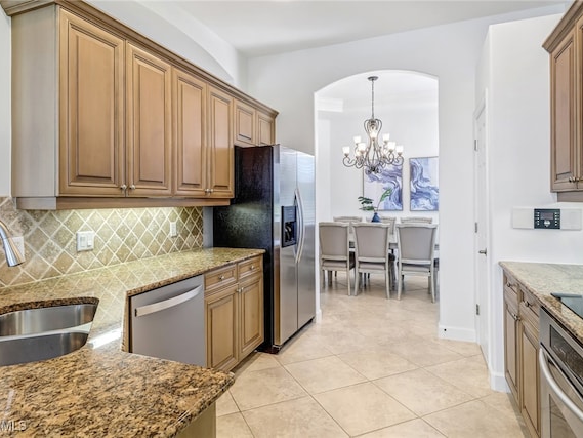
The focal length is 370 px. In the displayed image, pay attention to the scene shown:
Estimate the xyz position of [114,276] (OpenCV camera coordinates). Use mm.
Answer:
(-1037, 335, 2127)

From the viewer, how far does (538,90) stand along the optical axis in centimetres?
243

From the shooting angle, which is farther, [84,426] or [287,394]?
[287,394]

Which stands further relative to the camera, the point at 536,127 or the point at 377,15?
the point at 377,15

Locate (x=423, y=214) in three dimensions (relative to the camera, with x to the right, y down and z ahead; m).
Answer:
(2.36, -0.07, 6.63)

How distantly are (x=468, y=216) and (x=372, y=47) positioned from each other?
1.90 meters

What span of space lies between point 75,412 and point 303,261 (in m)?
2.90

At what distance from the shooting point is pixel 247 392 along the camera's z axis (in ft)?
8.25

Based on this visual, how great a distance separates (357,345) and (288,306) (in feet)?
2.37

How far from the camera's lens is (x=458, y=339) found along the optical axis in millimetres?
3438

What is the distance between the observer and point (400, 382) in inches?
105

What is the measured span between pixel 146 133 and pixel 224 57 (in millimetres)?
1822

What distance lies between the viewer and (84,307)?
5.46 ft

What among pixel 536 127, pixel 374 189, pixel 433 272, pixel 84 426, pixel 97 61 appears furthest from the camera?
pixel 374 189

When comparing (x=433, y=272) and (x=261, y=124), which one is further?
(x=433, y=272)

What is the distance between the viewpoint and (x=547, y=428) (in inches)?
60.5

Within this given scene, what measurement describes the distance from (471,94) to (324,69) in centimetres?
146

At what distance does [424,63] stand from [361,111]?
3387mm

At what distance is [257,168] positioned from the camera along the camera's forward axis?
10.2 ft

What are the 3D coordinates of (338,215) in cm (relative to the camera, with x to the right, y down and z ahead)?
(91, -6, 715)

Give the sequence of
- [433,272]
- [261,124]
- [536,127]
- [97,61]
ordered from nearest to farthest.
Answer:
[97,61] → [536,127] → [261,124] → [433,272]

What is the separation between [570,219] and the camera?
2.35 m

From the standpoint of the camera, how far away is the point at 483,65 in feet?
9.62
